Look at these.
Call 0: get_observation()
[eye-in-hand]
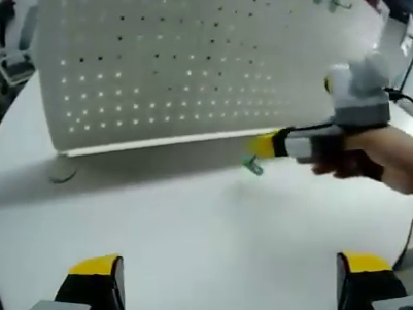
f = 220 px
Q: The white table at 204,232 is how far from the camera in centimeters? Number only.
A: 25.9
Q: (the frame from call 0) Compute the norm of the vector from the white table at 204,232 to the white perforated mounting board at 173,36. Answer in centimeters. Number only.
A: 25.5
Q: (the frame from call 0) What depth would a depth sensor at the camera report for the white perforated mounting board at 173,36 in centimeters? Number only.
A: 25.9
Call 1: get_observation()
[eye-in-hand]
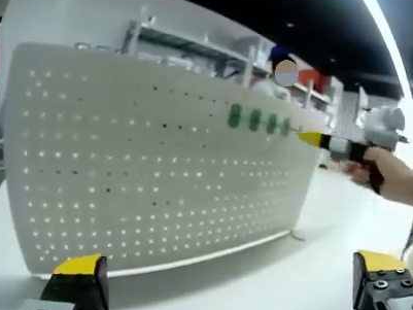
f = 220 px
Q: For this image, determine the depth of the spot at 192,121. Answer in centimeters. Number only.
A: 34.2
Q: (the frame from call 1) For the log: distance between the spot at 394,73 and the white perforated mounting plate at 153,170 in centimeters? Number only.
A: 519.5
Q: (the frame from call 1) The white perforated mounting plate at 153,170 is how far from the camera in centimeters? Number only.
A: 33.1
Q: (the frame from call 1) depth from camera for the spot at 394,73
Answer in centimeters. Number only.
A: 310.7
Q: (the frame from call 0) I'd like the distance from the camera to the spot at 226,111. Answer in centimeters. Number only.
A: 38.4
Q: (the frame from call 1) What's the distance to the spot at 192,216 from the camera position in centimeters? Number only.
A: 39.8
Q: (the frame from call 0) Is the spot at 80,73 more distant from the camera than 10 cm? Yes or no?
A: Yes.
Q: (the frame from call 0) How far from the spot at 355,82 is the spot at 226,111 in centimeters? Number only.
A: 24.2
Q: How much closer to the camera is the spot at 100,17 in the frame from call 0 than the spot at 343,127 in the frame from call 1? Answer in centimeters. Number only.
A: 449.1
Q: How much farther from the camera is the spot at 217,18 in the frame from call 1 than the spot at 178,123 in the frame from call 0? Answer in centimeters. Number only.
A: 249.7
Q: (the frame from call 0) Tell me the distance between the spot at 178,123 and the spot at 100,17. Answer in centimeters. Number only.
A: 21.0
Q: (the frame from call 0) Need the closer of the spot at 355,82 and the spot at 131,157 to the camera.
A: spot at 355,82
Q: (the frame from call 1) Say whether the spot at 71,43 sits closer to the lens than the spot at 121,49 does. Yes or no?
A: Yes.
